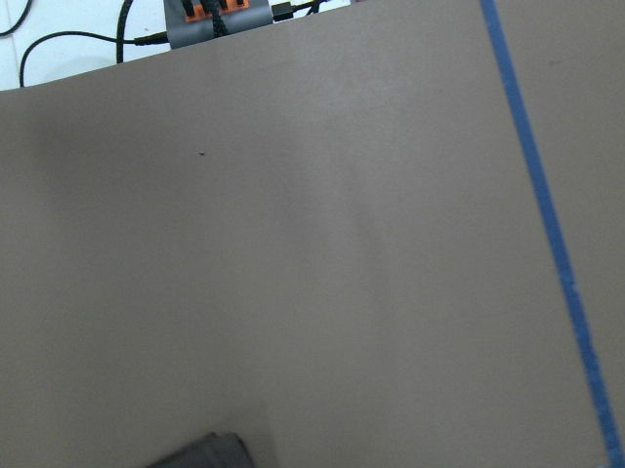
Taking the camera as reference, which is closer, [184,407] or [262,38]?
[184,407]

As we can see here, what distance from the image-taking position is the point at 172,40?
33.0 centimetres

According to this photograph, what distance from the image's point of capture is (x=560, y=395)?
0.938 feet

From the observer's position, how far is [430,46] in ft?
1.04

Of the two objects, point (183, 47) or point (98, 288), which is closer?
point (98, 288)

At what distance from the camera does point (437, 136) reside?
1.009ft

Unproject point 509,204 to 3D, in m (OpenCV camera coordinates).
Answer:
(0.131, -0.019, 0.302)

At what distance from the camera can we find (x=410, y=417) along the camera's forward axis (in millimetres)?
286

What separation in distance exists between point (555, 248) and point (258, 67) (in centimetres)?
23.6

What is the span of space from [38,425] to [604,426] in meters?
0.36

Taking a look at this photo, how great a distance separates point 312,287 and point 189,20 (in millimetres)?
216

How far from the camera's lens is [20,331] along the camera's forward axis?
296 millimetres

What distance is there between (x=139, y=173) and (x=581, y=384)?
1.055 feet

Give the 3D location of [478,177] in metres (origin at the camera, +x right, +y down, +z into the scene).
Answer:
(0.111, -0.037, 0.304)

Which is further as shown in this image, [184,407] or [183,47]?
[183,47]

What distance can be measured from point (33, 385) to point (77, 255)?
0.09 metres

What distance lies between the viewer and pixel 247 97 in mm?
314

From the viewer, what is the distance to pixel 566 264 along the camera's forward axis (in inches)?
11.71

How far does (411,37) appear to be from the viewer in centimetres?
31.7

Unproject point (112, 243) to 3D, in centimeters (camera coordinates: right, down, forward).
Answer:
(-13.4, 0.7, 30.2)
